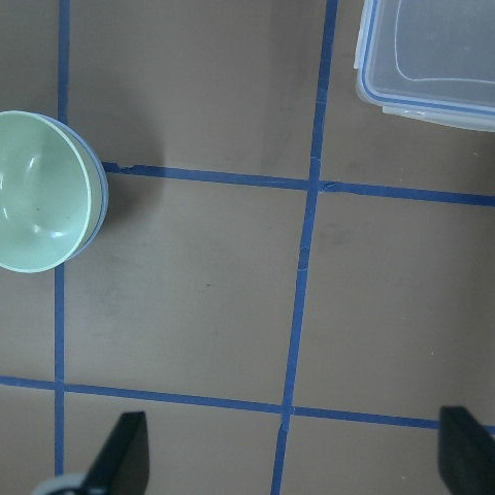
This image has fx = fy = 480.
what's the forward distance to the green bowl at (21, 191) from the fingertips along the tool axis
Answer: About 32 cm, forward only.
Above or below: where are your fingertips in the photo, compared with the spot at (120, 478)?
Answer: The fingertips appear above the spot at (120, 478) in the photo.
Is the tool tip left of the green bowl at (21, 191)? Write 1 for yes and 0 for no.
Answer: 0
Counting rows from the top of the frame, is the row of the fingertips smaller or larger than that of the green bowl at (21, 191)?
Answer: The row number is larger for the fingertips.
